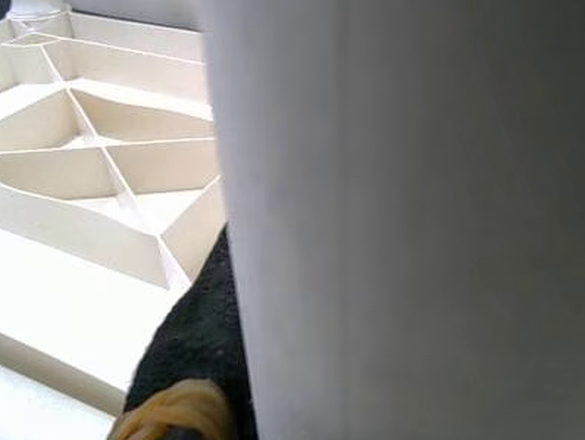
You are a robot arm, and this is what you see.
Question: i need the depth for the point at (72, 28)
Answer: 585 millimeters

Question: What is the depth value of the point at (66, 165)?
Answer: 363 millimeters

Question: How far into the scene is the point at (538, 377), counting from the camera?
Answer: 60 millimeters

Question: please estimate depth for the point at (268, 199)
Answer: 63 millimeters

